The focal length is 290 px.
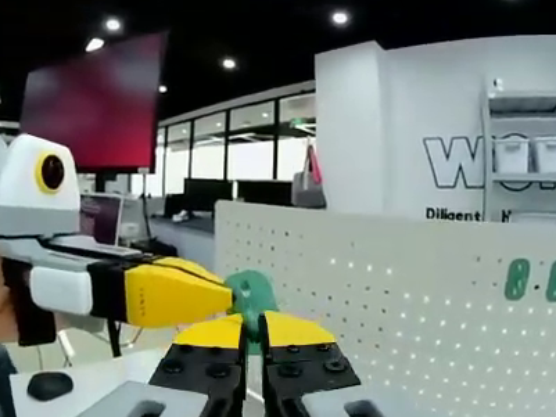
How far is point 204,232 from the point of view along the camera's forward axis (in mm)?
2299

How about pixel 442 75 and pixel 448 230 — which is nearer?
pixel 448 230

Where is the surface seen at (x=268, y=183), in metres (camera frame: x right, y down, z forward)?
(-0.130, -0.335, 3.944)

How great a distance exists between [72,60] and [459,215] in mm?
2793

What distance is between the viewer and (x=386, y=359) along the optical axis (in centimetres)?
32.0

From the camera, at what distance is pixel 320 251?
38.1 centimetres

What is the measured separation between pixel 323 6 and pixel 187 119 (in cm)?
382.7

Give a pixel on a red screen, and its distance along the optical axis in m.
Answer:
(94,99), 0.607 m

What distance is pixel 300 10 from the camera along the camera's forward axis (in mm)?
2657

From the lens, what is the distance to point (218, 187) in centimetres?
303.7

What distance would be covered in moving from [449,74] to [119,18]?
143.26 inches

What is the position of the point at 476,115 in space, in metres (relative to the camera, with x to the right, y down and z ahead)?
(1.780, -0.758, 2.072)

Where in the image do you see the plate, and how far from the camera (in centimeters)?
[404,306], 30.8 centimeters

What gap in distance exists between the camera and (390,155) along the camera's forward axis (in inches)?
102.19

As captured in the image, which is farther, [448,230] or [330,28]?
[330,28]

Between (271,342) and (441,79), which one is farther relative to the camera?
(441,79)

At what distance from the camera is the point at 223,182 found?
308.4cm

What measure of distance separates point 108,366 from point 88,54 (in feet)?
2.647

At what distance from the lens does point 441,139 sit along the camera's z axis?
90.95 inches
